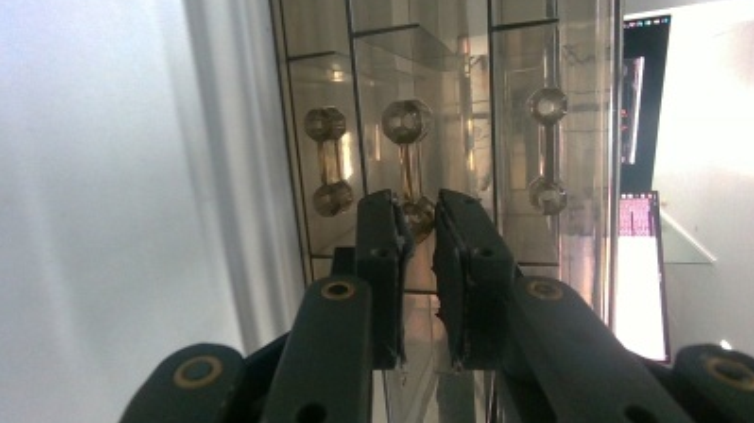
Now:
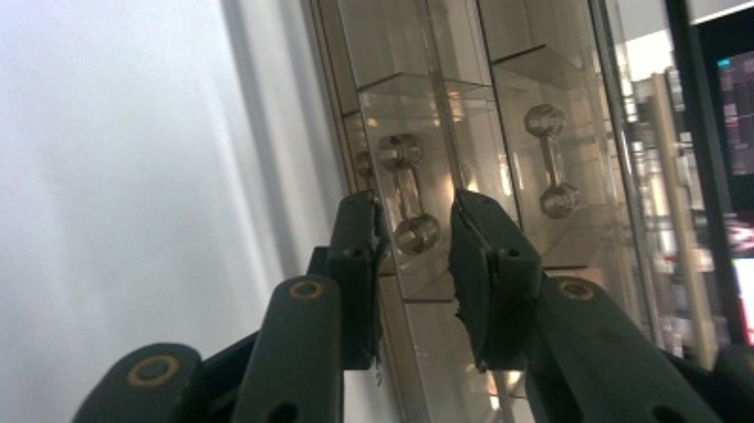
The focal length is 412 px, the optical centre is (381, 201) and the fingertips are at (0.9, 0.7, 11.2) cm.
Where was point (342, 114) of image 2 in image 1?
[288, 56]
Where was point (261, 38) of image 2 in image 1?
out of view
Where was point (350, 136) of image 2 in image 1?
[294, 87]
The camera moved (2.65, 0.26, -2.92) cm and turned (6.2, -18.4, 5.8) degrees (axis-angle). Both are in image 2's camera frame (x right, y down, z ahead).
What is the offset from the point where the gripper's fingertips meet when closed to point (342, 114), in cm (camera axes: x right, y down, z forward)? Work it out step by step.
Same point in image 1: (288, 56)
Lens distortion: small
With the camera's turn undone = (288, 56) rotated by (-6.2, 18.4, -5.8) degrees = (411, 110)
Disparity in x = 411 - 342 = 69 px
Pixels from centre = 411 - 381 = 30 px
Depth = (focal length × move right - pixels from centre × move ahead) / disparity = (412 × 2.65 - 30 × (-2.92)) / 69 = (1091.8 - (-87.6)) / 69 = 1179.4 / 69 = 17.1 cm
Right of the camera = (x - centre x) × depth / focal length = (342 - 381) × 17.1 / 412 = -1.6 cm
Down from the camera = (y - centre y) × depth / focal length = (114 - 201) × 17.1 / 412 = -3.6 cm
From the fingertips = (right, down, depth) - fingertips = (-1.6, -3.6, 17.1) - (0.9, 0.7, 11.2) = (-2.5, -4.3, 5.9) cm
Between the fingers? no
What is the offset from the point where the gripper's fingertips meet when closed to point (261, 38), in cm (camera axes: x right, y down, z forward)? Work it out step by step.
Same point in image 1: out of view, so can't triangulate
Depth by eye ≈ 15.6 cm
Right of the camera = (x - centre x) × depth / focal length = (261 - 381) × 15.6 / 412 = -4.5 cm
Down from the camera = (y - centre y) × depth / focal length = (38 - 201) × 15.6 / 412 = -6.2 cm
From the fingertips = (right, down, depth) - fingertips = (-4.5, -6.2, 15.6) - (0.9, 0.7, 11.2) = (-5.4, -6.9, 4.4) cm
Between the fingers? no
